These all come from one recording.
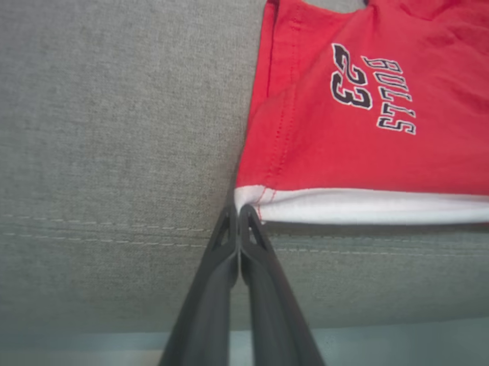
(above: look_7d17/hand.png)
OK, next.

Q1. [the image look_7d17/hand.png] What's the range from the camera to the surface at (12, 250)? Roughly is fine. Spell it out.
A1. Ten centimetres.

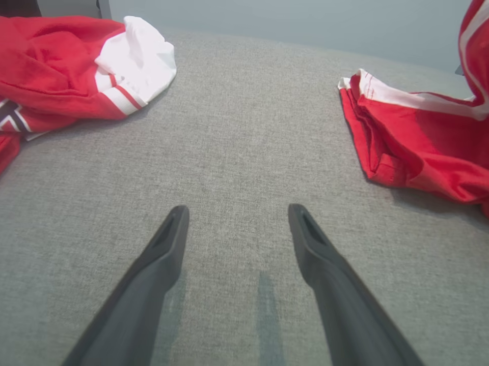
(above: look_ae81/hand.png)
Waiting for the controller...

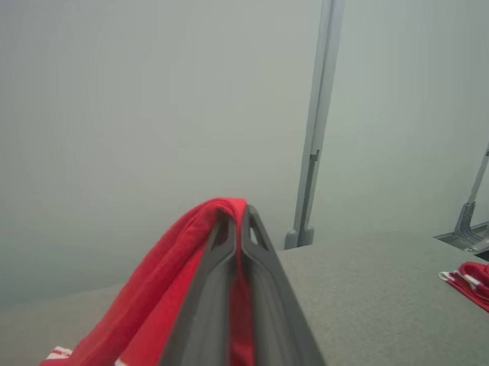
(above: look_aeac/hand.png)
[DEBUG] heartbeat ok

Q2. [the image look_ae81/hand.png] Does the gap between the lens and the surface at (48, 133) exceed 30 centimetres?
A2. No.

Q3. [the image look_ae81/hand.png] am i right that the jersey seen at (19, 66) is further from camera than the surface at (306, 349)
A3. Yes.

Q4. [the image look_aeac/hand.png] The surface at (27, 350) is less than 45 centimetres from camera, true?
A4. Yes.

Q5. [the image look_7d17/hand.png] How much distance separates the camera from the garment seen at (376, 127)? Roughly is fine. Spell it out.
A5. Fourteen centimetres.

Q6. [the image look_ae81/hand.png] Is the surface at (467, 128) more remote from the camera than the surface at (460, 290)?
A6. Yes.

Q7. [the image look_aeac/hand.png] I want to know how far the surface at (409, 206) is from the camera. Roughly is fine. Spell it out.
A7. One hundred three centimetres.

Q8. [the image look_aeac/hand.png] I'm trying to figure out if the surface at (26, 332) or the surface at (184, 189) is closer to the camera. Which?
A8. The surface at (26, 332).

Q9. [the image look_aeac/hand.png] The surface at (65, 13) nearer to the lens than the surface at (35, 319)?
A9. No.

